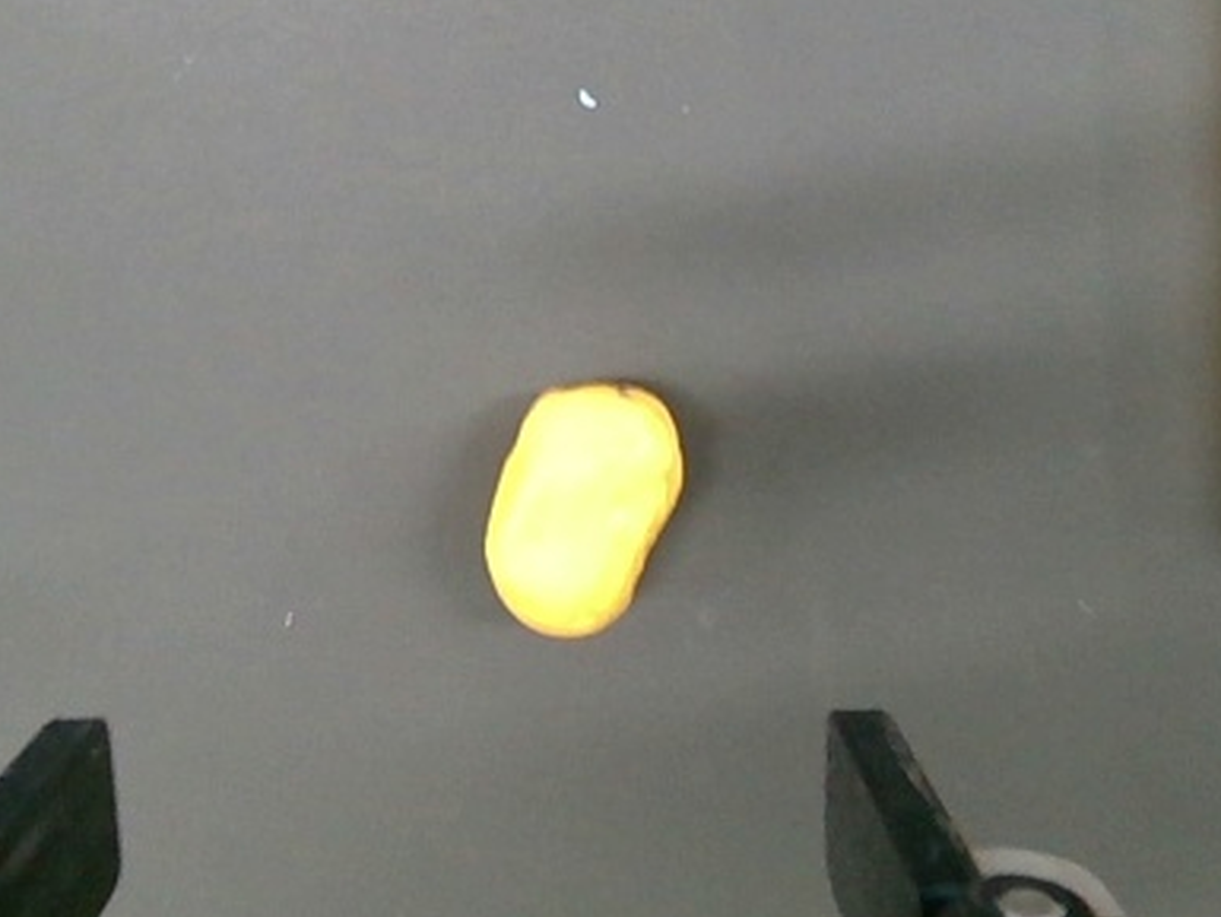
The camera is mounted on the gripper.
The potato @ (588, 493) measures 6 cm across.
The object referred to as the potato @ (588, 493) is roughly 9 cm long.
